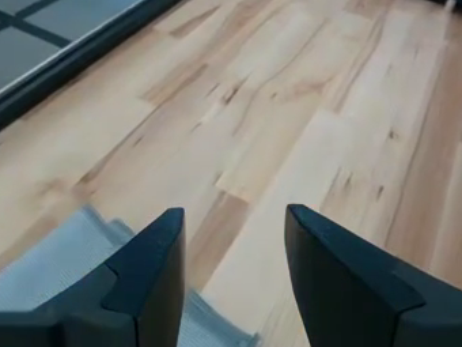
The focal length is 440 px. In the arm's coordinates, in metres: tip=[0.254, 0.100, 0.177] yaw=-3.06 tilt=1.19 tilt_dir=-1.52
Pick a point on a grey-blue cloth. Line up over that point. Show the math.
Grey-blue cloth: at (48, 274)
Going straight down, the gripper lands: below the image
Gap right in the image ~ -0.088 m
Gap up in the image ~ 0.082 m
Image right, in the arm's axes = (cos(yaw), sin(yaw)) = (cos(-3.06), sin(-3.06)) = (-0.997, -0.082)
Image up, in the arm's axes = (-sin(yaw), cos(yaw)) = (0.082, -0.997)
Move = gap right * image right + gap up * image up = -0.088 * (-0.997, -0.082) + 0.082 * (0.082, -0.997) = (0.094, -0.075) m
New position = tip + move = (0.254, 0.100) + (0.094, -0.075) = (0.348, 0.025) m
Length of the move = sqrt(0.094**2 + (-0.075)**2) = 0.120 m
Lined up before the move (within 0.02 m)? 0.120 >= 0.02, so no
